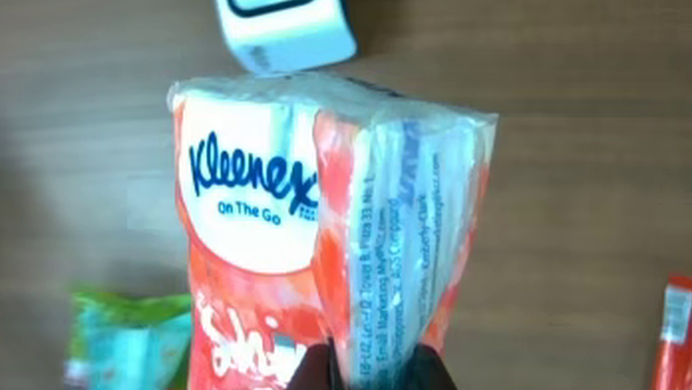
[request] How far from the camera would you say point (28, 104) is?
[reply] 570 mm
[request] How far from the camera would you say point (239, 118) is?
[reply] 101 mm
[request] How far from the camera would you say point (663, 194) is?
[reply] 424 mm
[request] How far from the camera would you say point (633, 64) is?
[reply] 439 mm
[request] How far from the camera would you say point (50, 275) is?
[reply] 540 mm
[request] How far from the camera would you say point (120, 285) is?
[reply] 522 mm
